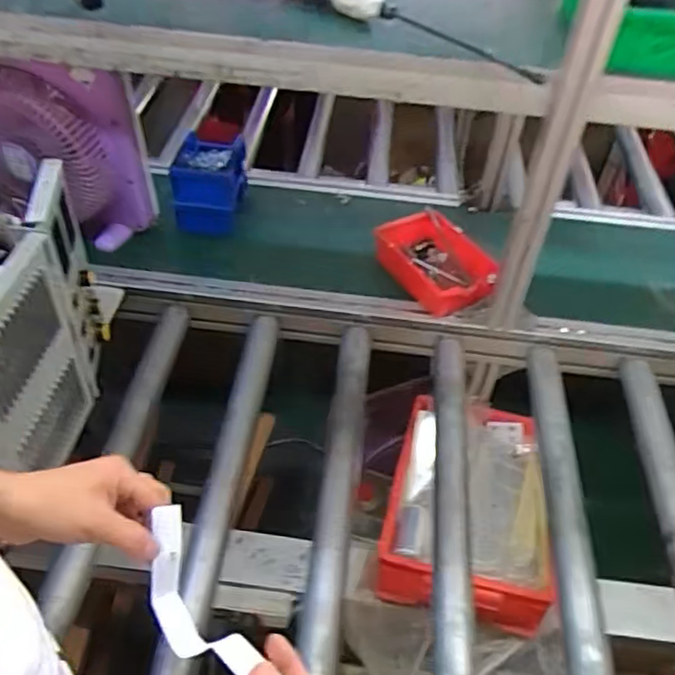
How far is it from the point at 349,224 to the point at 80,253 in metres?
0.511

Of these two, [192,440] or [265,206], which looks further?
[192,440]

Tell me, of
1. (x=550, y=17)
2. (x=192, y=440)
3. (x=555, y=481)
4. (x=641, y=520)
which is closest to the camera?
(x=555, y=481)

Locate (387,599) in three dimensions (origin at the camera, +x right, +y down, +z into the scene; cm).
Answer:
(7.4, 38.6, 96.5)

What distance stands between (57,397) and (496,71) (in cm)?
71.9

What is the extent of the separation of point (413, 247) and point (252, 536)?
0.568 meters

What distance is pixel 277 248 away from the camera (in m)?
1.198

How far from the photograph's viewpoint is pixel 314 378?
1940 millimetres

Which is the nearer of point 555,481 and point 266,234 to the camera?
point 555,481

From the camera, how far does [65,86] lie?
994mm

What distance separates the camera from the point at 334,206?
1.275m

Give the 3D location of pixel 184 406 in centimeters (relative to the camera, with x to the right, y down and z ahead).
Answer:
(-43.2, 19.5, 184.6)

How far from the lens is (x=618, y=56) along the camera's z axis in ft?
2.672

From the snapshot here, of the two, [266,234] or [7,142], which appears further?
[266,234]

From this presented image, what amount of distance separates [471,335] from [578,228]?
0.413 metres

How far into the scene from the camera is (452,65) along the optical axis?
827 mm

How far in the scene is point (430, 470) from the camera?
42.56 inches

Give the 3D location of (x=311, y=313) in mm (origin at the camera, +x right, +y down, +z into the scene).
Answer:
(-43, -39, 1087)

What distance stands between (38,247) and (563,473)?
2.389ft

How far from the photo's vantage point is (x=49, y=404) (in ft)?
2.961

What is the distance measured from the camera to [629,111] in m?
0.837

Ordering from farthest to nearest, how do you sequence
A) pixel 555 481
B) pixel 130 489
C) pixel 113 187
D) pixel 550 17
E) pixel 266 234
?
pixel 266 234 > pixel 113 187 > pixel 550 17 > pixel 555 481 > pixel 130 489

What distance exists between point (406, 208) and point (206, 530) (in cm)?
72.4
